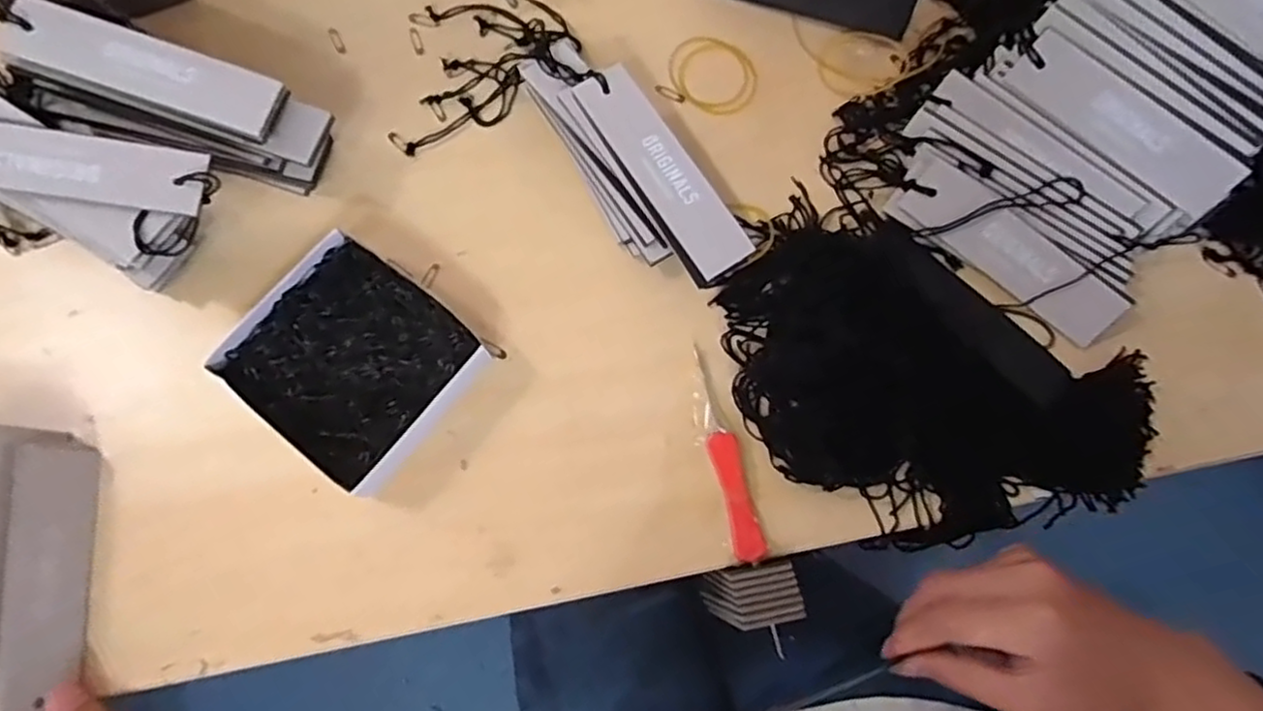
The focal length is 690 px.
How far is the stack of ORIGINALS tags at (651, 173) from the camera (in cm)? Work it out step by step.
Edge pixels: (535, 63), (701, 287)
Physical size: about 15.3 cm
Size in pixels = sqrt((701 - 535)^2 + (287 - 63)^2) = 279 px
Distance from the camera = focal length * physical size / size in pixels = 690 * 15.3 / 279 = 37.8 cm
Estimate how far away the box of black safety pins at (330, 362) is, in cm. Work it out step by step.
Edge pixels: (270, 289), (429, 431)
Physical size: about 11.0 cm
Size in pixels = sqrt((429 - 270)^2 + (431 - 289)^2) = 213 px
Distance from the camera = focal length * physical size / size in pixels = 690 * 11.0 / 213 = 35.6 cm
